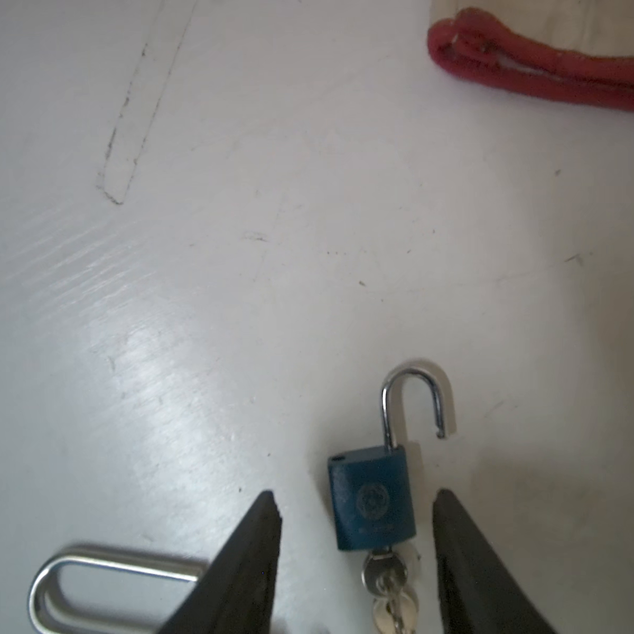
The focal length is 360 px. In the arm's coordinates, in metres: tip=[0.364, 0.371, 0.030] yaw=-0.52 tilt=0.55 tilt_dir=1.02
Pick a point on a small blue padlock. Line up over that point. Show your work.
Small blue padlock: pixel (370, 485)
Spot straight below the gripper: (352, 492)
Error right in the image ≈ 0.005 m
Error up in the image ≈ 0.002 m
Image right, in the arm's axes = (cos(yaw), sin(yaw)) = (cos(-0.52), sin(-0.52)) = (0.868, -0.497)
Image up, in the arm's axes = (-sin(yaw), cos(yaw)) = (0.497, 0.868)
Move = error right × image right + error up × image up = 0.005 × (0.868, -0.497) + 0.002 × (0.497, 0.868) = (0.005, -0.001) m
Target = tip + move = (0.364, 0.371) + (0.005, -0.001) = (0.369, 0.370) m
Length of the move = √(0.005² + (-0.001)²) = 0.005 m
Lined up to begin with (within 0.02 m)? 0.005 < 0.02, so yes
